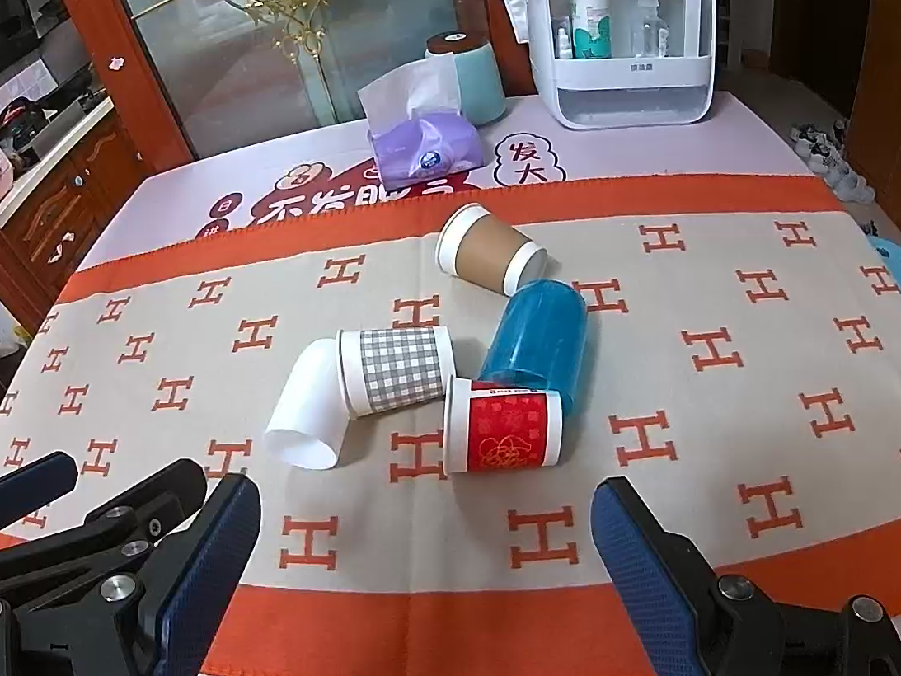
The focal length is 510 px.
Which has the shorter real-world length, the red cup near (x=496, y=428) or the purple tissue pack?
the red cup
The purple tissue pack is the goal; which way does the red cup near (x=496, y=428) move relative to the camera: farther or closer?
farther
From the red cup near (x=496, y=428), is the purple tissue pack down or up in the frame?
up
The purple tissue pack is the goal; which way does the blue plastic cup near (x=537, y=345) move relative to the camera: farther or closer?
farther
